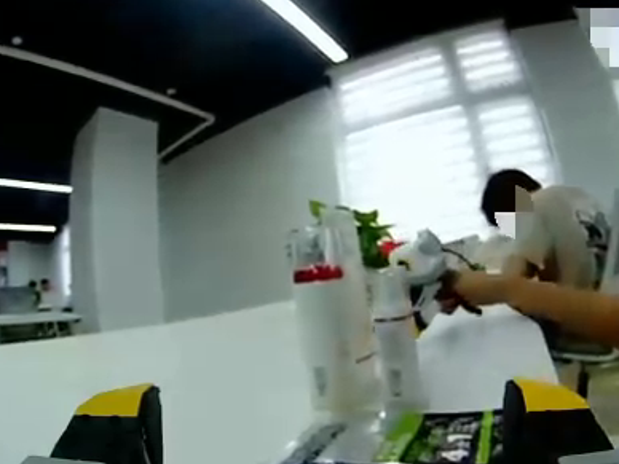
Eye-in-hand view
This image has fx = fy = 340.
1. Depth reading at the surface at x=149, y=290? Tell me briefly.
The depth is 2.76 metres.
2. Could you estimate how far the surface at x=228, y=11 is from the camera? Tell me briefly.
I'd estimate 2.20 metres.
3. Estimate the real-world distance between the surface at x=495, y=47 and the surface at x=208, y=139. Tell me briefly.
Close to 3.13 metres.
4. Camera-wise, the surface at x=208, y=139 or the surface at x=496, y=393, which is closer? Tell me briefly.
Going with the surface at x=496, y=393.
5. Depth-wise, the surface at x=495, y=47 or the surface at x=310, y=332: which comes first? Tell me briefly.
The surface at x=310, y=332 is the nearer one.
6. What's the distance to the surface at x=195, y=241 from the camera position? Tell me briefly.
3.65 metres.
